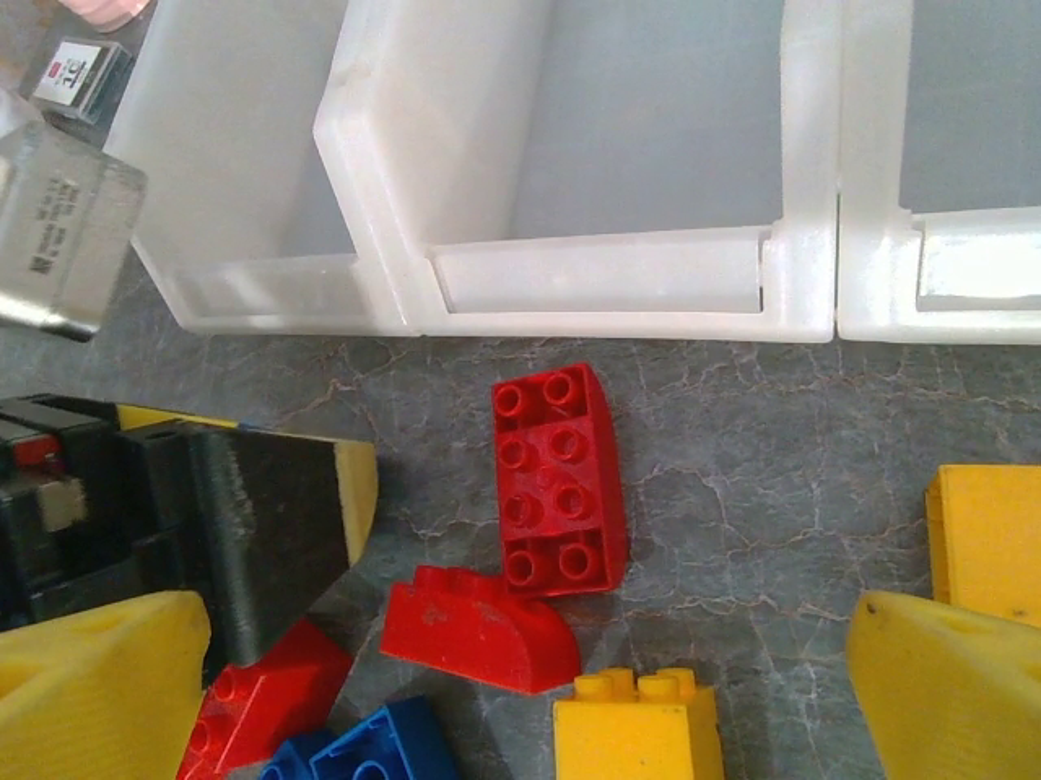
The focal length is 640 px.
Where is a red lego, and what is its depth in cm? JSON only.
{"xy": [452, 621], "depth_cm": 16.6}
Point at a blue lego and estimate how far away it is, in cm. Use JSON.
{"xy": [399, 743], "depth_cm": 17.2}
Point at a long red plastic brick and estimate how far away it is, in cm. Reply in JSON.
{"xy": [257, 706], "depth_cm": 18.3}
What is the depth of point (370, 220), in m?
0.183
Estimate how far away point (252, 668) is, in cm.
18.2
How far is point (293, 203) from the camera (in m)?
0.292
